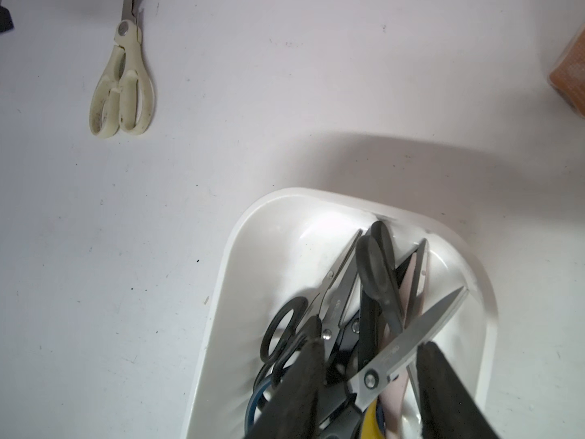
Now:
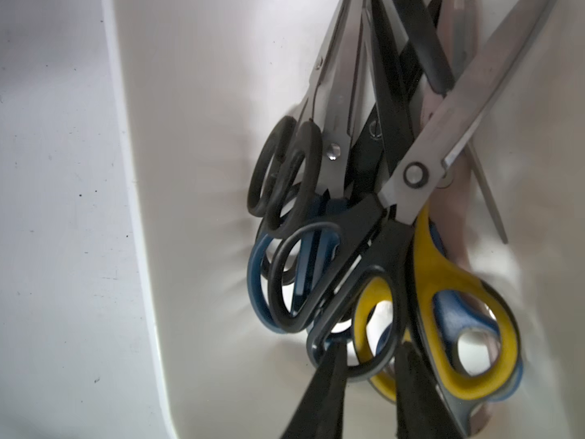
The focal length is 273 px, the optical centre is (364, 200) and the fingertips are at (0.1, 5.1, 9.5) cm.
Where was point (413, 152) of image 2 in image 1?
[372, 365]
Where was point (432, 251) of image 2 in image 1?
[373, 431]
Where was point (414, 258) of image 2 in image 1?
[360, 437]
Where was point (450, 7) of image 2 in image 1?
[411, 274]
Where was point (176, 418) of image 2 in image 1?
out of view
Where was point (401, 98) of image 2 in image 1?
[373, 317]
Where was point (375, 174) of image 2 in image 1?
[350, 355]
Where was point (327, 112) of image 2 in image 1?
[328, 308]
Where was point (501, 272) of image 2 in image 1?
out of view
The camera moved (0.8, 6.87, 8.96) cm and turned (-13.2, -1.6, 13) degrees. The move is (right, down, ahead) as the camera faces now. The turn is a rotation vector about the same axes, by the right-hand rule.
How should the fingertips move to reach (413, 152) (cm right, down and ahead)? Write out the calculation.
In image 1: (372, 365)
Lens distortion: small, but non-square pixels can throw off triangulation
Depth by eye: about 9.2 cm
Right of the camera = (x - centre x) * depth / focal length = (413 - 364) * 9.2 / 273 = 1.7 cm
Down from the camera = (y - centre y) * depth / focal length = (152 - 200) * 9.2 / 273 = -1.6 cm
From the fingertips = (right, down, depth) - fingertips = (1.7, -1.6, 9.2) - (0.1, 5.1, 9.5) = (1.6, -6.7, -0.3) cm
If I closed now, would that point be between the fingertips? no
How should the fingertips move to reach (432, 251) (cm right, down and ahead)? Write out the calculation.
In image 1: (373, 431)
Lens distortion: small, but non-square pixels can throw off triangulation
Depth by eye: about 10.3 cm
Right of the camera = (x - centre x) * depth / focal length = (432 - 364) * 10.3 / 273 = 2.6 cm
Down from the camera = (y - centre y) * depth / focal length = (251 - 200) * 10.3 / 273 = 1.9 cm
From the fingertips = (right, down, depth) - fingertips = (2.6, 1.9, 10.3) - (0.1, 5.1, 9.5) = (2.5, -3.2, 0.8) cm
If I closed now, would that point be between the fingertips? no
